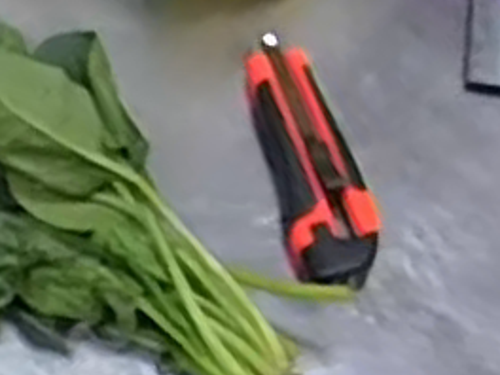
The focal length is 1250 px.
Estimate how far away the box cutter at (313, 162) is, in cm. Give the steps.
Opposite edges: (274, 36), (339, 286)
True span across the line of sight ≈ 12.8 cm
Span in the image = √((339 − 274)² + (286 − 36)²) = 258 px
Distance = focal length × true span / span in the image = 1250 × 12.8 / 258 = 62.0 cm
